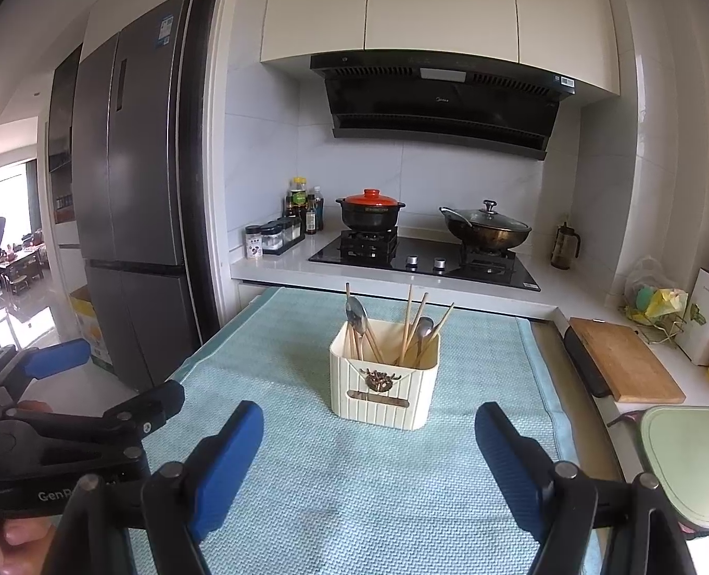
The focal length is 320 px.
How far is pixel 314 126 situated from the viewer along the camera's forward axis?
4.428 feet

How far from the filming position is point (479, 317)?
2.726 ft

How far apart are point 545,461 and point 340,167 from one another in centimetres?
145.5

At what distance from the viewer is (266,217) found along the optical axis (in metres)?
1.23

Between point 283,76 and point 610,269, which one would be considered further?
point 283,76

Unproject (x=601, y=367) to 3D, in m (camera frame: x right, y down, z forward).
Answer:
(0.501, 0.151, 0.492)

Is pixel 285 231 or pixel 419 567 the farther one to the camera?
pixel 285 231

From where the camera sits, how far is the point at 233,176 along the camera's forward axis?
3.161 ft

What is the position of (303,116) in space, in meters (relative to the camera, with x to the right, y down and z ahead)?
(-0.243, -0.811, 1.341)

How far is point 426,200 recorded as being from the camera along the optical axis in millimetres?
1358

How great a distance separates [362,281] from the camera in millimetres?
924

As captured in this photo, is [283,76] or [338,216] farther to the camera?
[338,216]

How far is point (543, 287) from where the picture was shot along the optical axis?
36.39 inches

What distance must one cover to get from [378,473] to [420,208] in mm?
1191

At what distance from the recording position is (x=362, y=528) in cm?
31.4

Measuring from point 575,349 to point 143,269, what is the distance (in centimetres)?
146.3

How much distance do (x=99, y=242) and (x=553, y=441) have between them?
1.75 metres

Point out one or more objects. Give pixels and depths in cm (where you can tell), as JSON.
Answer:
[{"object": "light blue cloth", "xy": [372, 501], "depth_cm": 35.6}, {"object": "cream ribbed utensil holder", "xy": [383, 384], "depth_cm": 44.9}, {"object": "green board", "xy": [700, 463]}, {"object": "wooden cutting board", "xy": [624, 358], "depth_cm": 50.1}]
